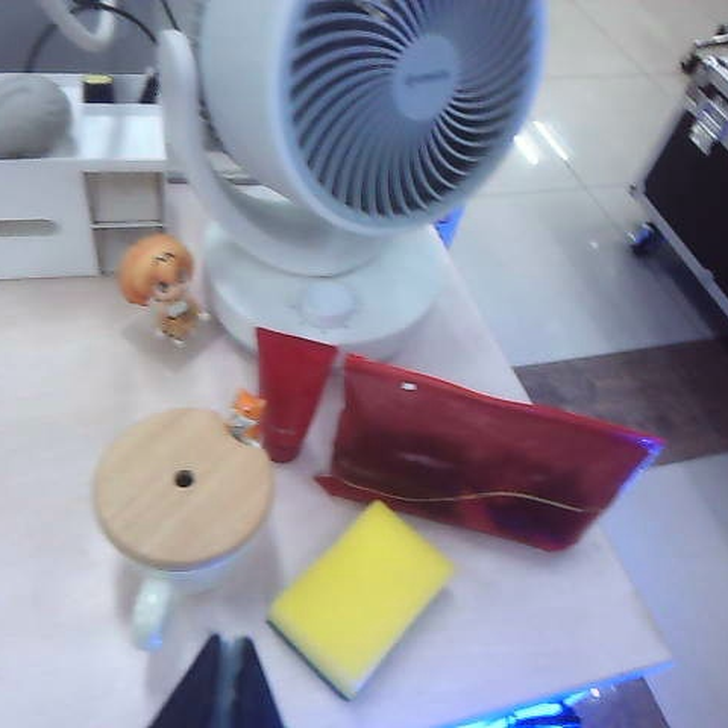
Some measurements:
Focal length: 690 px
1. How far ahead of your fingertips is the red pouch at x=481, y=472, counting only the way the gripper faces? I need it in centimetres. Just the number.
30.6
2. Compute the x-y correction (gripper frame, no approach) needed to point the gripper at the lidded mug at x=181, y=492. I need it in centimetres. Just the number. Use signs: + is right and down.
(-6.0, 17.7)
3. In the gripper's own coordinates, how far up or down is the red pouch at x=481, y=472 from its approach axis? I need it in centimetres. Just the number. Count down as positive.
20.6
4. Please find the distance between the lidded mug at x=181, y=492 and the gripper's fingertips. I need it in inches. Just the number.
12.2
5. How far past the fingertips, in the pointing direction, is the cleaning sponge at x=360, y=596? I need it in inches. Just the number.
9.3
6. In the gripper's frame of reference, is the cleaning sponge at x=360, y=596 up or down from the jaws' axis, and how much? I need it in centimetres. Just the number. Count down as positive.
24.9
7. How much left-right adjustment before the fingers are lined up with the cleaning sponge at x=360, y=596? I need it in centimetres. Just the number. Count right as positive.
4.6
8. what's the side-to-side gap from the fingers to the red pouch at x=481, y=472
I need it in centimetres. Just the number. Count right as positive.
13.0
